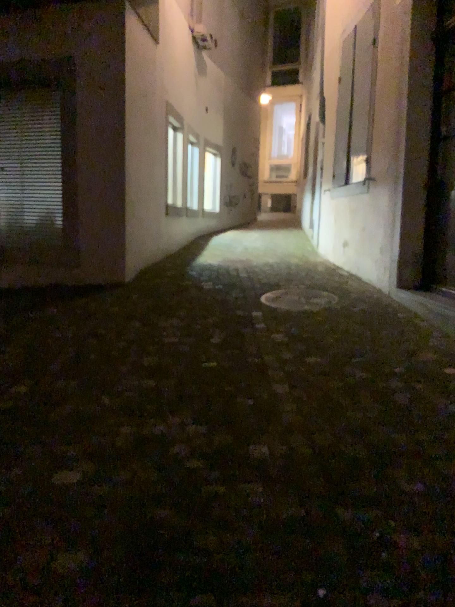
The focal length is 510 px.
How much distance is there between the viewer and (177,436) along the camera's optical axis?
226 centimetres

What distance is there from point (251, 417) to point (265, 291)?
2471mm

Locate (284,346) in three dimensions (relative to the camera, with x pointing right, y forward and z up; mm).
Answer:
(385, 3381, -328)

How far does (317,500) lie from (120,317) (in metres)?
2.58

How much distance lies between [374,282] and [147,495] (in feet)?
12.1

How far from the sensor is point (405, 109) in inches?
174

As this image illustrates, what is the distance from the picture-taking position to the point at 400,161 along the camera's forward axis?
4477mm

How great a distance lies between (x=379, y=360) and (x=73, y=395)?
1.80 meters

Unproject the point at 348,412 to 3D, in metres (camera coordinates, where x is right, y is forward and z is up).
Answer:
(0.59, 2.47, -0.56)

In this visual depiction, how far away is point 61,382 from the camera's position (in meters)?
2.85

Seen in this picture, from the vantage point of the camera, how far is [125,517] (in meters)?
1.73

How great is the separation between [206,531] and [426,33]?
425cm

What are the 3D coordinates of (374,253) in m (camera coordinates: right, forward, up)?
(1.45, 4.97, 0.42)

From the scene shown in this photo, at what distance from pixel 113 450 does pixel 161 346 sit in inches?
52.0

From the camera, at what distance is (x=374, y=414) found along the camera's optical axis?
2.44 m

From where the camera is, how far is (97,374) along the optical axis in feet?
9.69

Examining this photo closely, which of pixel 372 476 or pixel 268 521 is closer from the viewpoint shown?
pixel 268 521

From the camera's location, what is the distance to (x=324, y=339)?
3506 millimetres

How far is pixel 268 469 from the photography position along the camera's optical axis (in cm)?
202
